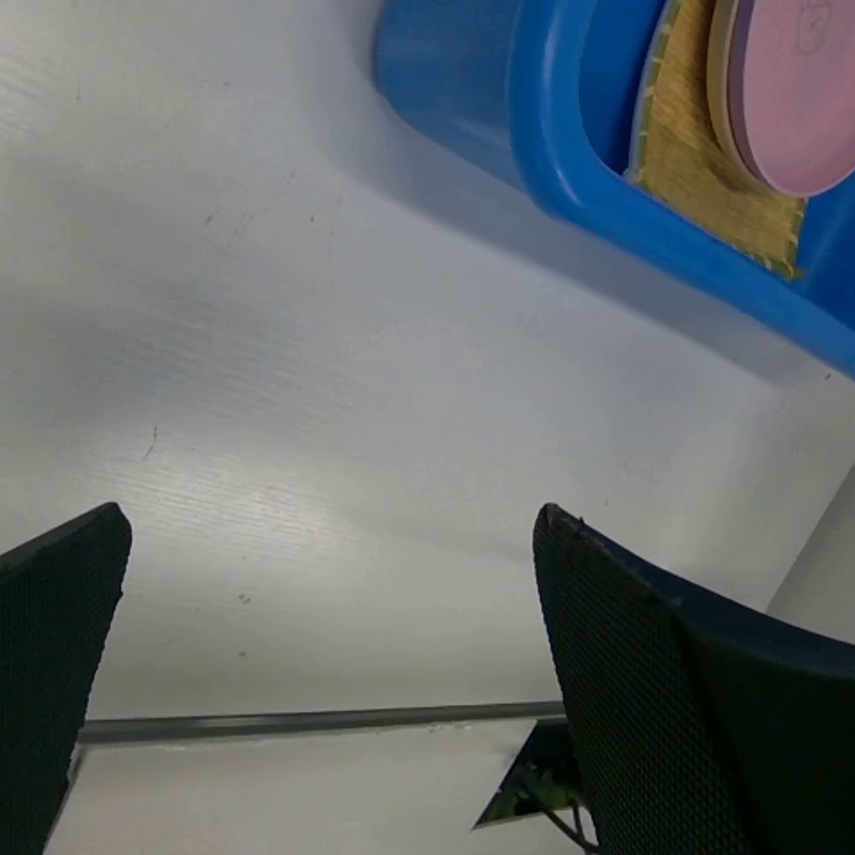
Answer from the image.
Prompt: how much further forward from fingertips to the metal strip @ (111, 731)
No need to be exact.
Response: 0.03 m.

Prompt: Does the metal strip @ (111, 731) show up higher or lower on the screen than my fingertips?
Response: Lower.

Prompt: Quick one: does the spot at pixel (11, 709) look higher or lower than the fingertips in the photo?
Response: Lower.

